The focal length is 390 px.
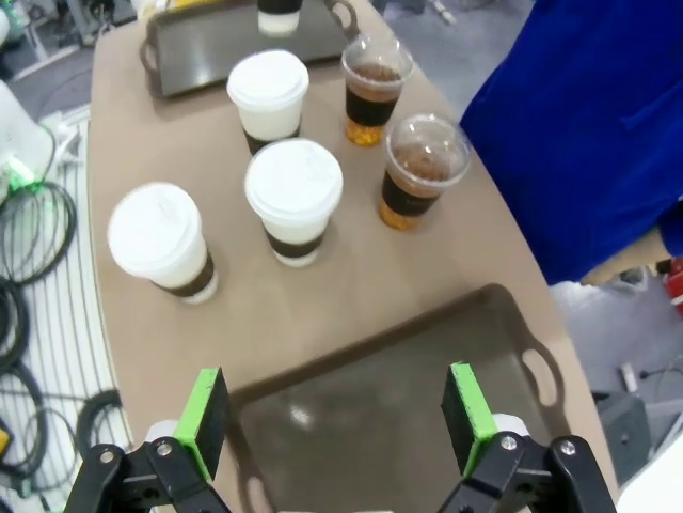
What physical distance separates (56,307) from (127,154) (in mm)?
314

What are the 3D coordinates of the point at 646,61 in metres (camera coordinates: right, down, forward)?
(0.330, -0.223, 0.280)

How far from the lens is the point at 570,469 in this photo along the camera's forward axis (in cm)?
7.5

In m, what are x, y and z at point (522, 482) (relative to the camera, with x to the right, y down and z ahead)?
(0.048, 0.058, 0.084)

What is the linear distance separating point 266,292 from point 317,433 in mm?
181

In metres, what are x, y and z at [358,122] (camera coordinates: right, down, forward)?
(0.021, -0.200, 0.511)

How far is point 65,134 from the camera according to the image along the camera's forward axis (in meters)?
0.65

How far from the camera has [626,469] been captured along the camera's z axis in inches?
36.24

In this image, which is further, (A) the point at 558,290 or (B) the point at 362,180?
(A) the point at 558,290

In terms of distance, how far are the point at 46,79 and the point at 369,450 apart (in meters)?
2.57

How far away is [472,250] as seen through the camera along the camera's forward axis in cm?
51.9

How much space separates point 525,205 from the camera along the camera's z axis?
0.56 metres

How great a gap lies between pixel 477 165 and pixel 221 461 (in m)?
0.56

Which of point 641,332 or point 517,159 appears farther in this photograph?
point 641,332

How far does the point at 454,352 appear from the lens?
1.519 feet

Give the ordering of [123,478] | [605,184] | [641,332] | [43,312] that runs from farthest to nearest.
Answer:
[641,332] → [43,312] → [605,184] → [123,478]

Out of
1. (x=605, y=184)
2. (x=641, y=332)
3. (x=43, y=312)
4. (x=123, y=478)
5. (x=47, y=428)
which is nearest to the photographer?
(x=123, y=478)

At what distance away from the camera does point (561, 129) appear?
17.10 inches

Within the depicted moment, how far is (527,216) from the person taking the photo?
1.859 feet

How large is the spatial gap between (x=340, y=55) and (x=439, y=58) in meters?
1.61

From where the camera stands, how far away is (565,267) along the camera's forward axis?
0.57m

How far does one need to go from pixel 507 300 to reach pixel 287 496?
36.4cm

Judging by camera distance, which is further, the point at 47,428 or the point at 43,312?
the point at 43,312
